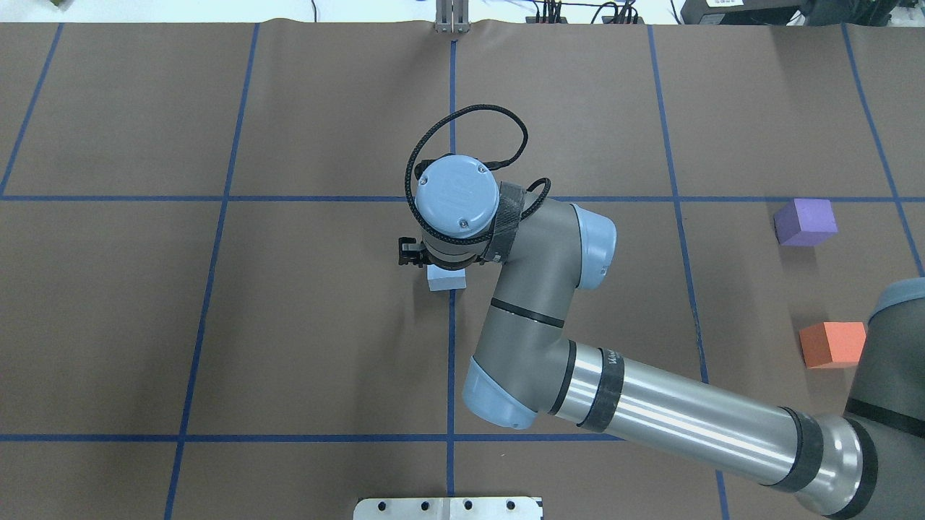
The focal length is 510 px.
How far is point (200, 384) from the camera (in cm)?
78.2
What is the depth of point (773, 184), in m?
0.918
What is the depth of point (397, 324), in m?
0.820
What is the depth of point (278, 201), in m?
0.894
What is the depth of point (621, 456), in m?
0.754
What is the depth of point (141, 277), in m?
0.834
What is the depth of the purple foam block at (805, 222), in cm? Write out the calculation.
Actual size ≈ 8.0 cm
Edges: (805, 198), (805, 245)
Apparent size = 245 − 198 = 47 px
Distance = focal length × actual size ÷ apparent size = 510 × 8.0 ÷ 47 = 86.8 cm
